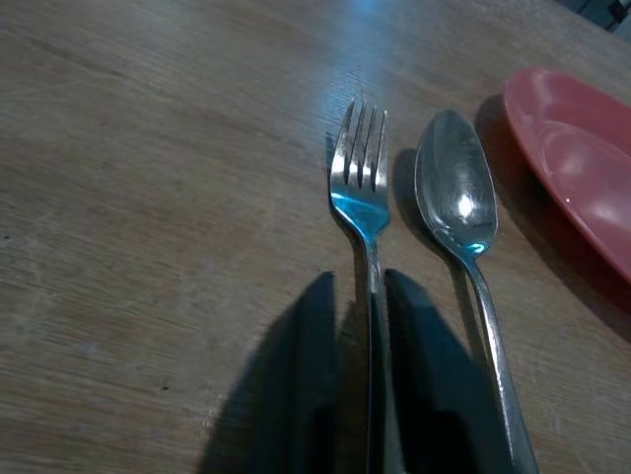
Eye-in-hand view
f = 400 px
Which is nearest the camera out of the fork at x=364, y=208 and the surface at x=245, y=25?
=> the fork at x=364, y=208
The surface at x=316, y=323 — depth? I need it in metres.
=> around 0.084 m
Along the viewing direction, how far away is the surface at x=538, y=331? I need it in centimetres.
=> around 14.1 cm
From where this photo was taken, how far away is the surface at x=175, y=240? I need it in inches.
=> around 4.4 in
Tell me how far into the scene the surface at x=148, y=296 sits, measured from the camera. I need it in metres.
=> around 0.101 m
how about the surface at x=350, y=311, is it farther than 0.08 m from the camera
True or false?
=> true
